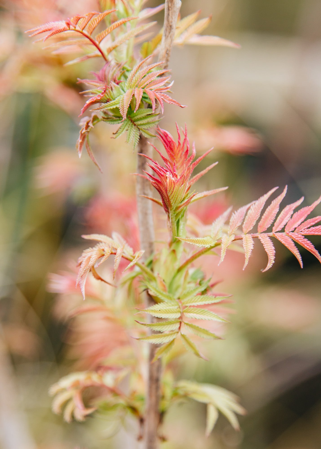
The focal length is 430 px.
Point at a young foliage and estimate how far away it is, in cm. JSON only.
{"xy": [176, 177], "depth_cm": 20.4}
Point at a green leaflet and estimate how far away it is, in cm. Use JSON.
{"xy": [212, 400], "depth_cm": 27.6}
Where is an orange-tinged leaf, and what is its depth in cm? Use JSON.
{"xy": [271, 212], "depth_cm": 21.9}
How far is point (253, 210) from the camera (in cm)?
21.7
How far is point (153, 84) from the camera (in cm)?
20.6
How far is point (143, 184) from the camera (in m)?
0.236
